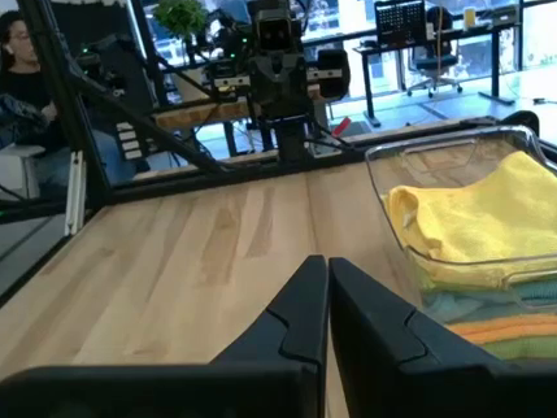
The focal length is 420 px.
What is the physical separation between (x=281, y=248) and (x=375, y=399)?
0.428m

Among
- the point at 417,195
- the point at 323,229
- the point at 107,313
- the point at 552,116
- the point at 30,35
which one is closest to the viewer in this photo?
the point at 417,195

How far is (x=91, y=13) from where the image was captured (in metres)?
3.605

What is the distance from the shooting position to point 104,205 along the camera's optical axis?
786 millimetres

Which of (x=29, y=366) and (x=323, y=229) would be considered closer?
(x=29, y=366)

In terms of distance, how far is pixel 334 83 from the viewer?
0.574 metres

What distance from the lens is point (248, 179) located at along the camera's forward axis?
0.759 meters

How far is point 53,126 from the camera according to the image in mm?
865

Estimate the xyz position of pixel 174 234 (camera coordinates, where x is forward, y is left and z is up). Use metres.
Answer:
(0.597, 0.144, -0.035)

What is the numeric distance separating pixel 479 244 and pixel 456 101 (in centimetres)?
404.9

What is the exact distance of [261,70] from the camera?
557mm

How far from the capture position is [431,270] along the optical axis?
0.940 feet

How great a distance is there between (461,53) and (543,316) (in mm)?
4465

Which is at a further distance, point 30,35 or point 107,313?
point 30,35

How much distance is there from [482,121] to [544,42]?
4.247m

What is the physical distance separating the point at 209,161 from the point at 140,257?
27.7 centimetres

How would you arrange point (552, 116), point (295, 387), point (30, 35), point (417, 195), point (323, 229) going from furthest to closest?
point (552, 116)
point (30, 35)
point (323, 229)
point (417, 195)
point (295, 387)

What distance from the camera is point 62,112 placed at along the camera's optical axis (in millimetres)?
728

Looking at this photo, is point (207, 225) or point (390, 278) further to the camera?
point (207, 225)

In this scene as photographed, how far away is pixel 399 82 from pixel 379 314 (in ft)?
14.609

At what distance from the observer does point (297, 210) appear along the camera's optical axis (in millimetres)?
591

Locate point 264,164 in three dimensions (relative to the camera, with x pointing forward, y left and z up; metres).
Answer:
(0.791, 0.026, 0.084)

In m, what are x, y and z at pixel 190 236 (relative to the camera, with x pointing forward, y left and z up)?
(0.577, 0.118, -0.038)
